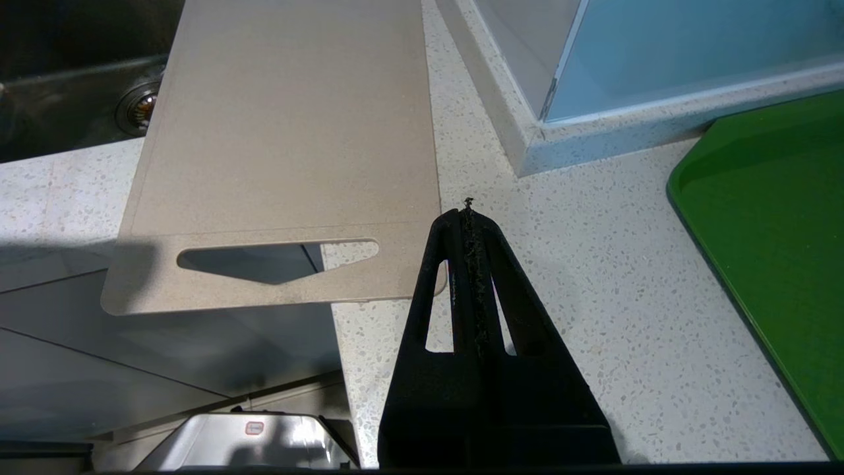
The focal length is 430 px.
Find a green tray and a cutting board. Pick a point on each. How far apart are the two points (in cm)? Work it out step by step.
Green tray: at (757, 179), depth ≈ 36.9 cm
Cutting board: at (288, 159), depth ≈ 36.8 cm
Gap across the image ≈ 40.9 cm
Depth gap = 36.9 - 36.8 = 0.1 cm
Straight-line distance = √(gap across the image² + depth gap²) = √(40.9² + 0.1²) = 40.9 cm
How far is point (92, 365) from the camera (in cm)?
59.7
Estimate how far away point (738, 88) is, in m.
0.359
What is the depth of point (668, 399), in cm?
28.2
